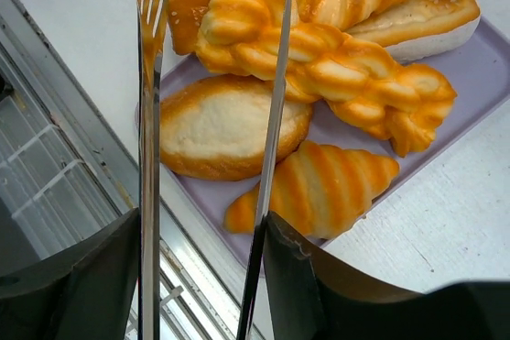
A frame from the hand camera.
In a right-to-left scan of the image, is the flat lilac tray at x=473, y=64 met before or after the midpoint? before
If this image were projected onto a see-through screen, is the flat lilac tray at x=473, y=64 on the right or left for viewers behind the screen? left
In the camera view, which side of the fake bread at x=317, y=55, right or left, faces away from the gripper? right
